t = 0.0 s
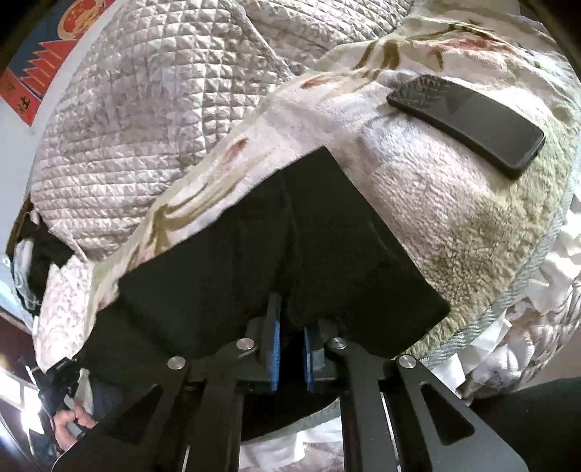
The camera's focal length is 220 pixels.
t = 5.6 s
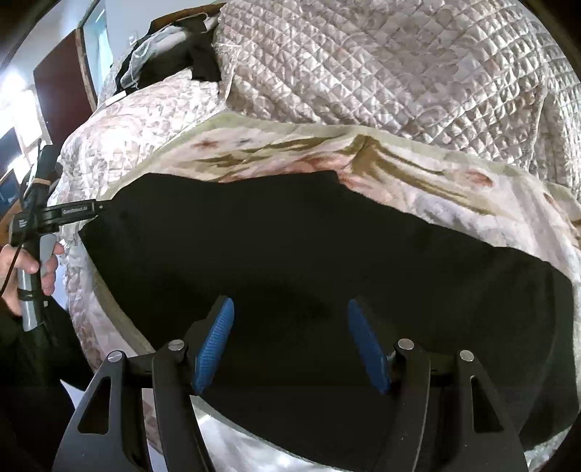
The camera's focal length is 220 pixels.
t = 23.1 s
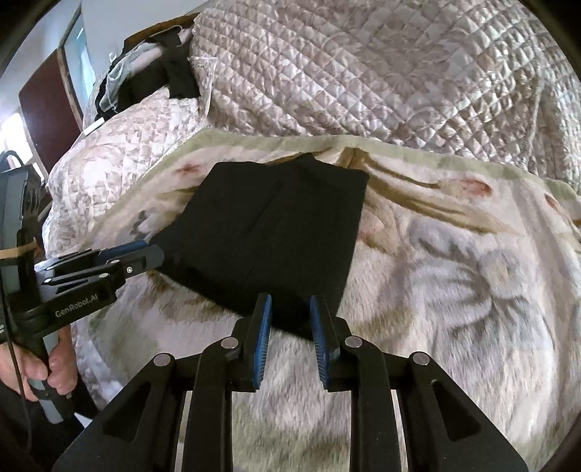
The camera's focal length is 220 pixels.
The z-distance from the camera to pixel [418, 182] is 27.0cm.
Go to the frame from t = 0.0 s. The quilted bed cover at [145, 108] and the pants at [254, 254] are 46.5cm apart.
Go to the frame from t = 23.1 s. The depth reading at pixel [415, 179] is 27.6cm.
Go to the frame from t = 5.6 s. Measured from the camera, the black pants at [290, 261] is 17.0cm away.
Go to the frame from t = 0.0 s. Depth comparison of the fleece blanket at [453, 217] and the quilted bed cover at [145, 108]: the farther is the quilted bed cover.
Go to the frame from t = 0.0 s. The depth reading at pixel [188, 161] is 46.0cm.
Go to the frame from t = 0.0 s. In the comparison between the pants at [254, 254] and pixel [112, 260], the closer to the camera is the pants at [254, 254].
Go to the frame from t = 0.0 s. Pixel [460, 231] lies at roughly 10.6cm from the camera.
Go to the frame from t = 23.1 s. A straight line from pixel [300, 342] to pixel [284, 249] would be 7.2cm long.
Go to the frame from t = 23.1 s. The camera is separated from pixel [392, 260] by 18.7cm.
